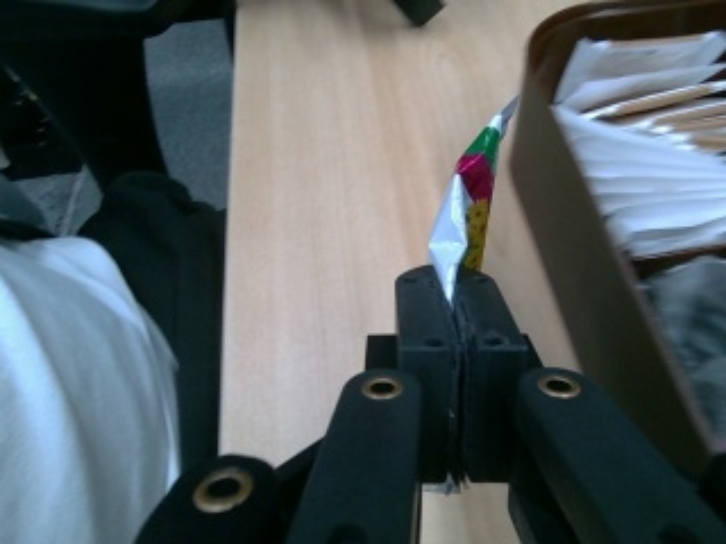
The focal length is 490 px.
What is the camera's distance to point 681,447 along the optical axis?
0.391 ft

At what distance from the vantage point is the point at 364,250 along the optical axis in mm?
227

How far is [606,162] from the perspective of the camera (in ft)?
0.56

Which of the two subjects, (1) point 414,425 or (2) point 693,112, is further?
(2) point 693,112

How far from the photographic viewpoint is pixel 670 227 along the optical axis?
0.499 feet

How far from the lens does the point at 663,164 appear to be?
16.6 centimetres

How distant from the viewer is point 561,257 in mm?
184

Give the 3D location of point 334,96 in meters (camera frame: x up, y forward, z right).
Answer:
(0.102, 0.289, -0.016)

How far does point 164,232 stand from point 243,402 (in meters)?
0.14

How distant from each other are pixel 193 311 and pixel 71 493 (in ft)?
0.32

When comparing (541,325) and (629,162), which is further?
(541,325)

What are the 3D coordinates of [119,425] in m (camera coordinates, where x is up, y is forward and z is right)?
(-0.063, 0.211, -0.100)

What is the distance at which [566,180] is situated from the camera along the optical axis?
170 millimetres

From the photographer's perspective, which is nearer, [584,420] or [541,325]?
[584,420]

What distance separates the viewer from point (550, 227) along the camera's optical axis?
0.19 meters

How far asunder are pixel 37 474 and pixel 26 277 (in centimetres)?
9.1

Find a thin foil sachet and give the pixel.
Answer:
(468, 214)
